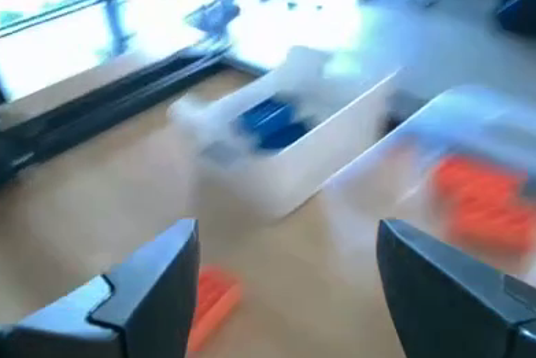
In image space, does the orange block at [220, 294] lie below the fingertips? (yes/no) Yes.
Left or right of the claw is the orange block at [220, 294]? Left.
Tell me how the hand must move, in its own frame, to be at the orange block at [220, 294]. 3.5 centimetres left; 15.4 centimetres down; 17.9 centimetres forward.
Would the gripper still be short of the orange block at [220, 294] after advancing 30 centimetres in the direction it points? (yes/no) No.
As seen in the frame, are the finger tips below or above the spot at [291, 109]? Below.
